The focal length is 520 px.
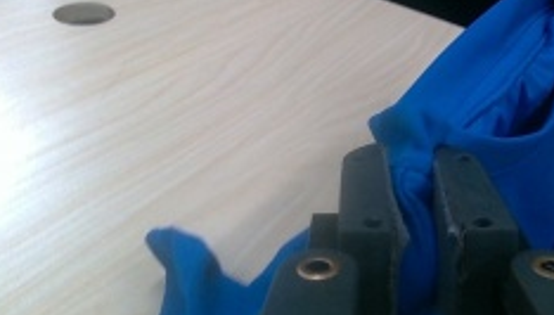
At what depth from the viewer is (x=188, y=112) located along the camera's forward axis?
374 mm

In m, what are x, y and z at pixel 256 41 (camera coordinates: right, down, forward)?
(-0.016, -0.104, 0.466)

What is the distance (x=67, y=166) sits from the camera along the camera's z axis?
0.32m

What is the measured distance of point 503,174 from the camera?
0.14m

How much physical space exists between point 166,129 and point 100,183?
6.3 centimetres

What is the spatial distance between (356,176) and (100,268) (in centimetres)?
20.0

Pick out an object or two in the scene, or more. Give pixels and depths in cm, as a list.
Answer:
- cloth [531, 93]: 15.2 cm

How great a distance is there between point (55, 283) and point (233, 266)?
0.08 metres

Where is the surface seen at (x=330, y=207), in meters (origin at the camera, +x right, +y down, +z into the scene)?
(0.033, 0.030, 0.305)

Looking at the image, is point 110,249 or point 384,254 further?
point 110,249

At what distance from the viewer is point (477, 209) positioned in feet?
0.26

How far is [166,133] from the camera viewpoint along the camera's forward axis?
13.89 inches

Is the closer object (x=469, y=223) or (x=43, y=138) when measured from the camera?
(x=469, y=223)

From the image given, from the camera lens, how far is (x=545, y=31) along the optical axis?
0.17 meters

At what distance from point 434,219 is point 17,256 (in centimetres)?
23.7

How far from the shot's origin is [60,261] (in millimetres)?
267

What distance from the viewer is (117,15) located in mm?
487

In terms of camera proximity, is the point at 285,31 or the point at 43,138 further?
the point at 285,31
